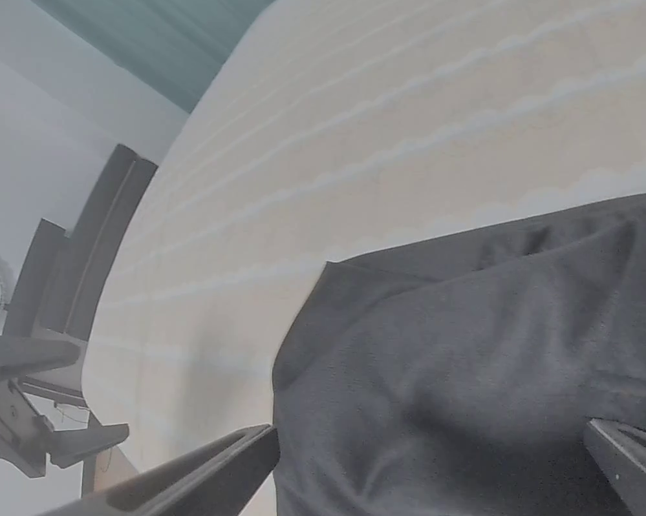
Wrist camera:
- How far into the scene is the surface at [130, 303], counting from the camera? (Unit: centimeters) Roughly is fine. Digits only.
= 58
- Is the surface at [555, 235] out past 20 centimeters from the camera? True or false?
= False.
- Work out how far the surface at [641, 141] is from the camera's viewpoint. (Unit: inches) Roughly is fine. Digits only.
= 4
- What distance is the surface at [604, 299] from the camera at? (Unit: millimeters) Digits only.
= 92
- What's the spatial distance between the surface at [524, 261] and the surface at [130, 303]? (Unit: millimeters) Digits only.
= 629
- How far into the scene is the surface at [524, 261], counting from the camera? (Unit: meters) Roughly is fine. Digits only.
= 0.12
